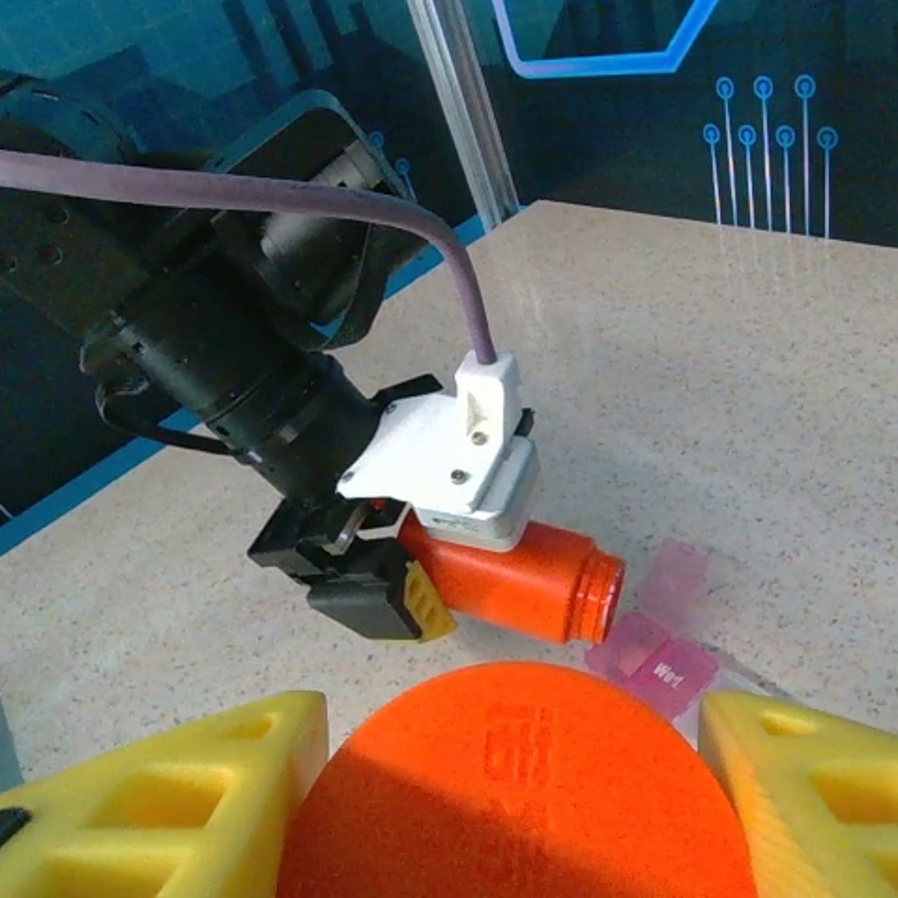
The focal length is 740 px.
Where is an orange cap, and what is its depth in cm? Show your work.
Pixel: (504, 786)
Edges: (318, 780), (713, 780)
Apparent size = 713 - 318 = 395 px
Real size ≈ 4.2 cm
Distance from the camera = focal length · real size / apparent size = 740 · 4.2 / 395 = 7.9 cm
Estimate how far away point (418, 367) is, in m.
0.662
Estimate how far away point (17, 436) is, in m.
0.676
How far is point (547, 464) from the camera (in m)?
0.511
